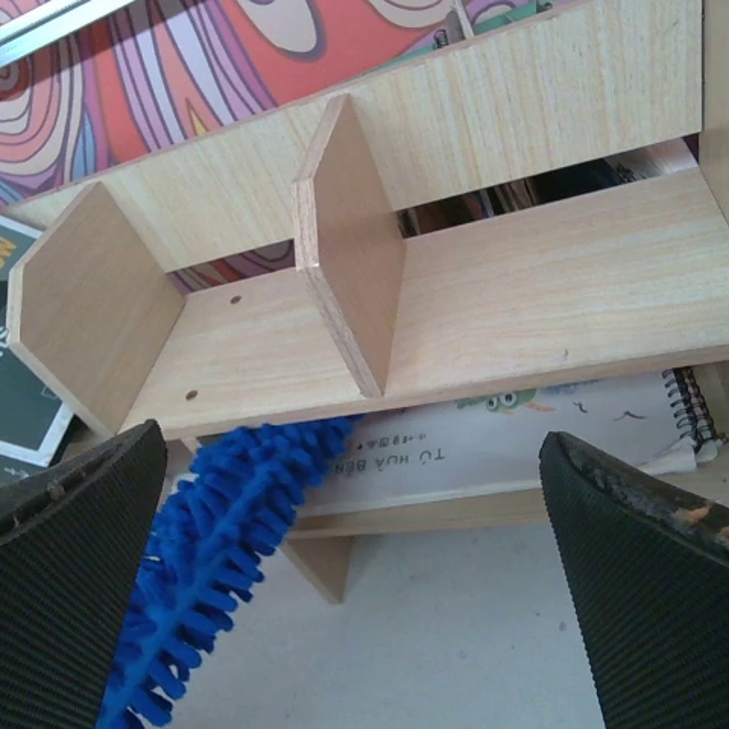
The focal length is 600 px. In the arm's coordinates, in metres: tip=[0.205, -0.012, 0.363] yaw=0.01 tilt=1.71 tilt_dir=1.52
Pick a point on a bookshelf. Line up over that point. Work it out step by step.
Bookshelf: at (691, 266)
Spot straight below the gripper: (466, 630)
Offset right in the picture ~ 0.138 m
Offset up in the picture ~ 0.159 m
Picture right, in the arm's axes = (cos(yaw), sin(yaw)) = (cos(0.01), sin(0.01)) = (1.000, 0.010)
Picture up, in the arm's axes = (-sin(yaw), cos(yaw)) = (-0.010, 1.000)
Move = offset right * picture right + offset up * picture up = 0.138 * (1.000, 0.010) + 0.159 * (-0.010, 1.000) = (0.136, 0.160) m
New position = tip + move = (0.205, -0.012) + (0.136, 0.160) = (0.341, 0.148) m
Length of the move = sqrt(0.136**2 + 0.160**2) = 0.210 m
Already lined up (within 0.02 m)? 0.210 >= 0.02, so no
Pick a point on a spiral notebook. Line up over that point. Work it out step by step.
Spiral notebook: at (473, 447)
Spot straight below the gripper: (466, 630)
Offset right in the picture ~ 0.000 m
Offset up in the picture ~ 0.174 m
Picture right, in the arm's axes = (cos(yaw), sin(yaw)) = (cos(0.01), sin(0.01)) = (1.000, 0.010)
Picture up, in the arm's axes = (-sin(yaw), cos(yaw)) = (-0.010, 1.000)
Move = offset right * picture right + offset up * picture up = 0.000 * (1.000, 0.010) + 0.174 * (-0.010, 1.000) = (-0.002, 0.174) m
New position = tip + move = (0.205, -0.012) + (-0.002, 0.174) = (0.203, 0.162) m
Length of the move = sqrt((-0.002)**2 + 0.174**2) = 0.174 m
Already lined up (within 0.02 m)? 0.174 >= 0.02, so no
